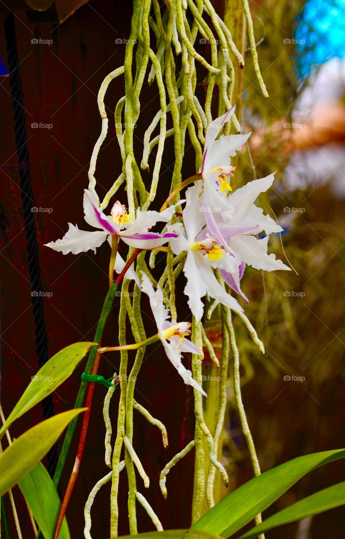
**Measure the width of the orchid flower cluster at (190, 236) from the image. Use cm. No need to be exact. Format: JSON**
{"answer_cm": 14}

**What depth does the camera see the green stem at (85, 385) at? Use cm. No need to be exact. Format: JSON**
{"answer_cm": 26}

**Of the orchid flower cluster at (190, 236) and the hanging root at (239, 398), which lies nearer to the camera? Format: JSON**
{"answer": "orchid flower cluster"}

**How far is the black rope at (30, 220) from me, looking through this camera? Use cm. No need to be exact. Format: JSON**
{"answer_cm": 32}

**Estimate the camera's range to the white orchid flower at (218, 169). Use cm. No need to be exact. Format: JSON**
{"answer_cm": 28}

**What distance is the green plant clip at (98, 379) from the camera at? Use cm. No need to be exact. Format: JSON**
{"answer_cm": 25}

